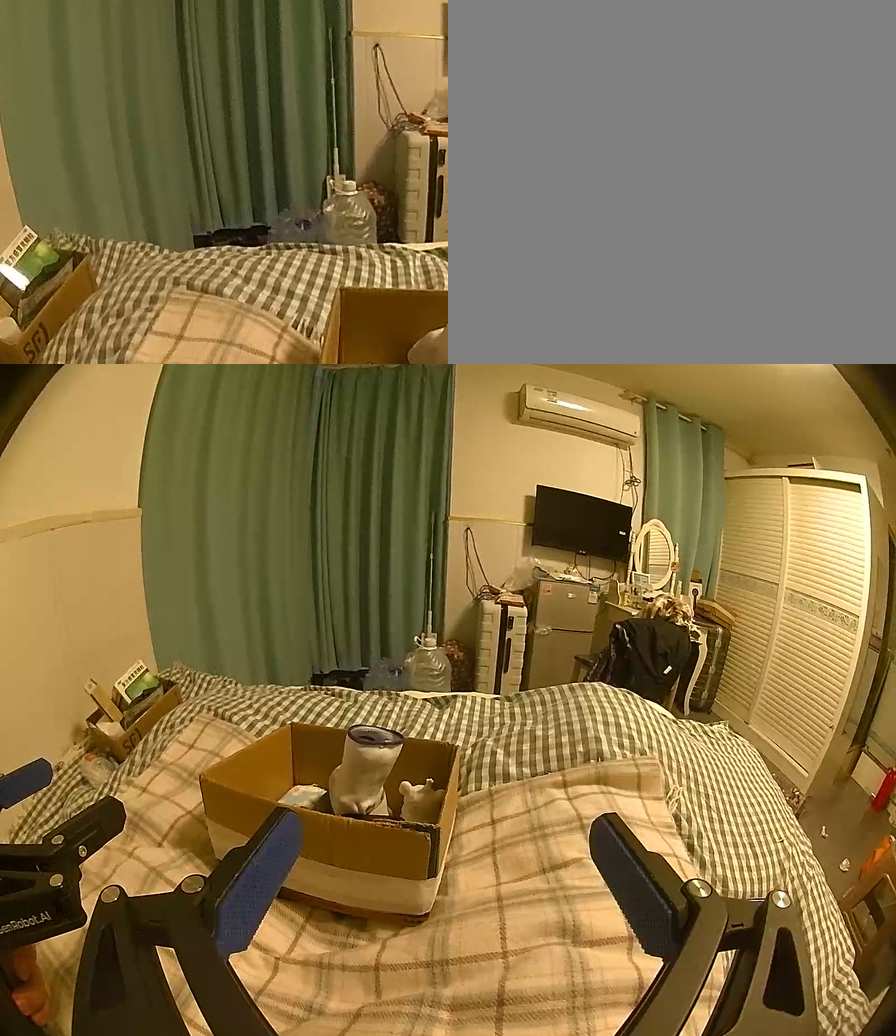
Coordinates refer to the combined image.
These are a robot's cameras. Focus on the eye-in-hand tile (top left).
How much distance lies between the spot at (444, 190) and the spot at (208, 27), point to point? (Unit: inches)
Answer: Approximately 61.2 in.
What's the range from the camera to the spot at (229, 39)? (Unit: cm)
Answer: I'd estimate 233.6 cm.
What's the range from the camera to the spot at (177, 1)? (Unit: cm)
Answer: That's 228.2 cm.
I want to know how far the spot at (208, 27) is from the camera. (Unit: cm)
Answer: The camera is 234.0 cm from the spot at (208, 27).
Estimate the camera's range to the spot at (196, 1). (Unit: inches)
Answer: Around 90.5 in.
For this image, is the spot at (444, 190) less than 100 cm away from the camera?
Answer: nope
